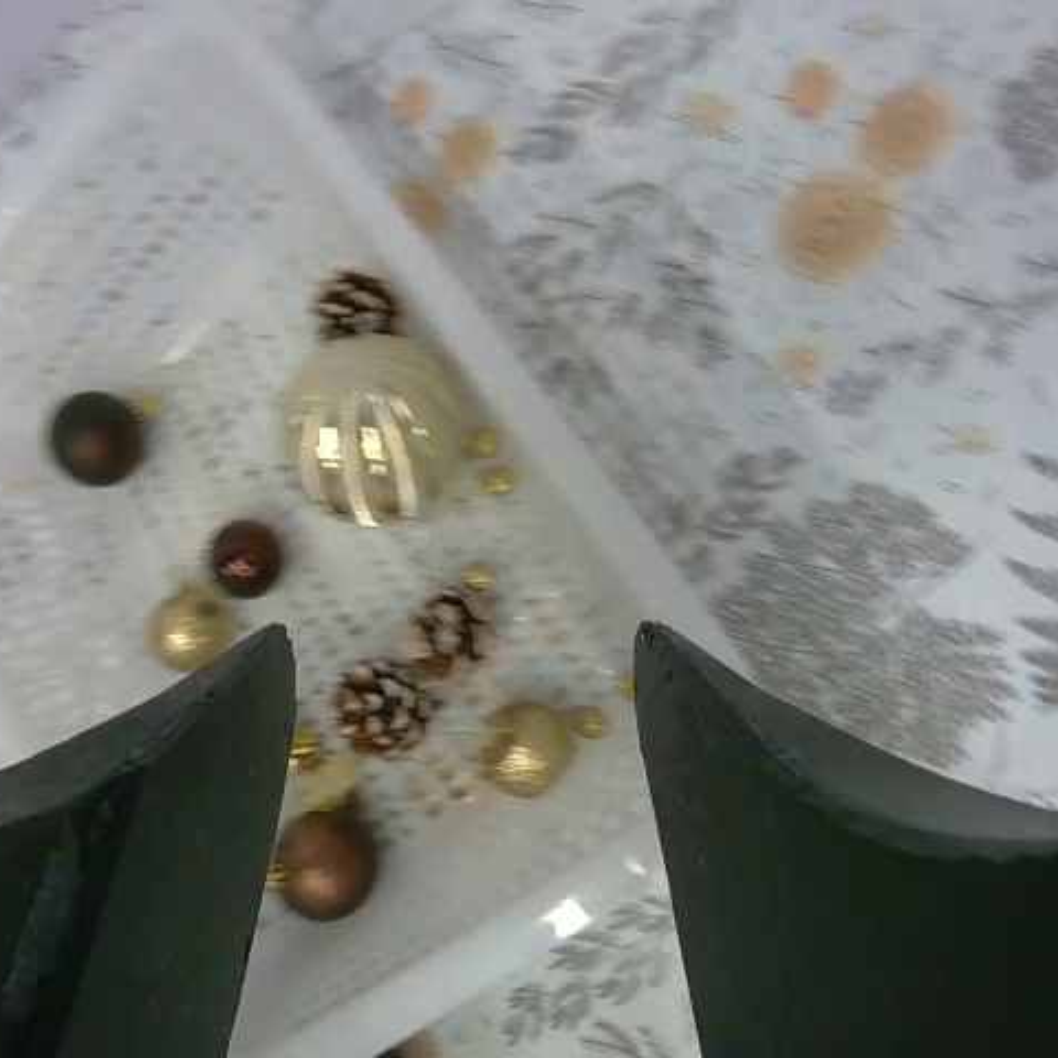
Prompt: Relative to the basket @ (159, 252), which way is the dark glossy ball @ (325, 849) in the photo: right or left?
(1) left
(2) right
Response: (2)

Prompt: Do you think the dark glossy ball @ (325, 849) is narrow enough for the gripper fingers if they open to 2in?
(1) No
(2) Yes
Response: (2)

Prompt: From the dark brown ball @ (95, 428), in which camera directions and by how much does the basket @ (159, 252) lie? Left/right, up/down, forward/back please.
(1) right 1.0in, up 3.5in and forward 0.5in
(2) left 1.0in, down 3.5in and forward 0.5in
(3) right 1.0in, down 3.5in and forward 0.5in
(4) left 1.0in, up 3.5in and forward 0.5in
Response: (1)

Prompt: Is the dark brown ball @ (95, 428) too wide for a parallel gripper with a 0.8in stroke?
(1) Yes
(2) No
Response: (1)

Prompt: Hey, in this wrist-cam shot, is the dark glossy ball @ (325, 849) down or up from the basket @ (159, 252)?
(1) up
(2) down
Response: (2)

